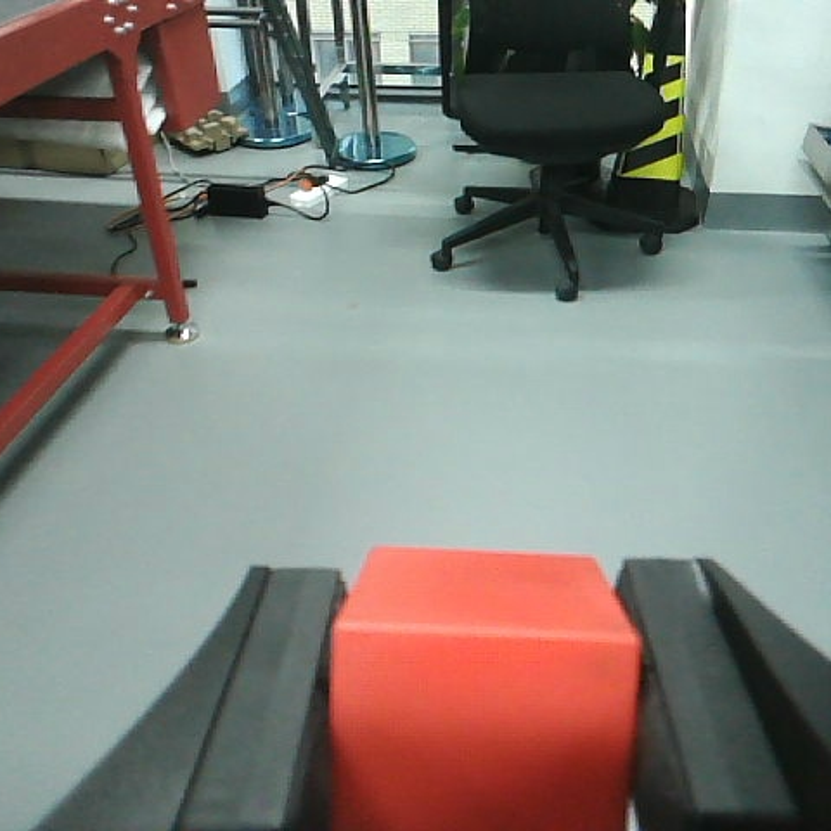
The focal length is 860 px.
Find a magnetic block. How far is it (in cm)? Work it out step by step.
Location: (485, 684)
Edge pixels: (331, 689), (639, 689)
Size in the image = 639 - 331 = 308 px
Real size: about 3.3 cm
Depth = focal length * real size / size in the image = 860 * 3.3 / 308 = 9.2 cm
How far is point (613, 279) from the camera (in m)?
2.284
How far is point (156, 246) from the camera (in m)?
1.920
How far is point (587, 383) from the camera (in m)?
1.882
